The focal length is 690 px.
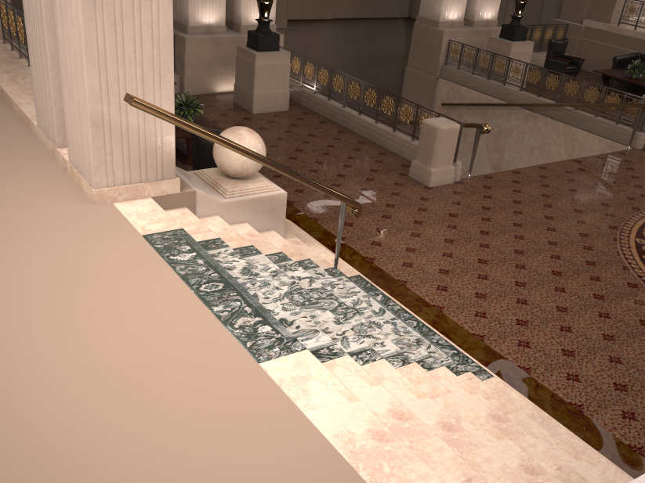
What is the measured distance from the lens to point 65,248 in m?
4.87

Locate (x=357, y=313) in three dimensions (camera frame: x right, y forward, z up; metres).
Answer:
(0.28, 5.44, -0.57)

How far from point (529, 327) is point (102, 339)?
402 cm

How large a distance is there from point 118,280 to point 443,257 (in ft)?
13.1

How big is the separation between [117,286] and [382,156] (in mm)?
6510

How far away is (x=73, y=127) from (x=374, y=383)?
11.1 ft

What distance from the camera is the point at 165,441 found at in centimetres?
322

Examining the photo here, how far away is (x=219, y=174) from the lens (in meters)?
6.72

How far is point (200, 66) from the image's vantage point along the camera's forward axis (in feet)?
40.4

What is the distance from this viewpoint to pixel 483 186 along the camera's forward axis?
9.62 metres

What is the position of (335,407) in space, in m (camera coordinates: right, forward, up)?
(0.07, 3.58, -0.87)

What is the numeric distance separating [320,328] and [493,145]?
1068cm

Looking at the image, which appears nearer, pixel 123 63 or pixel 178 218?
pixel 123 63

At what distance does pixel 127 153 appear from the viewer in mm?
5583

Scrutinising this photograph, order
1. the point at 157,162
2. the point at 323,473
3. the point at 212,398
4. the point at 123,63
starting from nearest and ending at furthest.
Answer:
the point at 323,473, the point at 212,398, the point at 123,63, the point at 157,162

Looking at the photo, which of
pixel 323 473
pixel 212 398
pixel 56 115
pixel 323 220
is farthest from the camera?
pixel 323 220

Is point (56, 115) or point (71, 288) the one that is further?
point (56, 115)

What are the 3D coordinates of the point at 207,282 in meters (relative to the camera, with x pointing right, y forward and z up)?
(-0.78, 4.63, -0.28)

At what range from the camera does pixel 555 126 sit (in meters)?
13.2

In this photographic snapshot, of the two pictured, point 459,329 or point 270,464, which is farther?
point 459,329

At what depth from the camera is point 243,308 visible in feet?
14.4

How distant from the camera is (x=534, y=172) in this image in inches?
407

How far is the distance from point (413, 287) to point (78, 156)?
3.32m
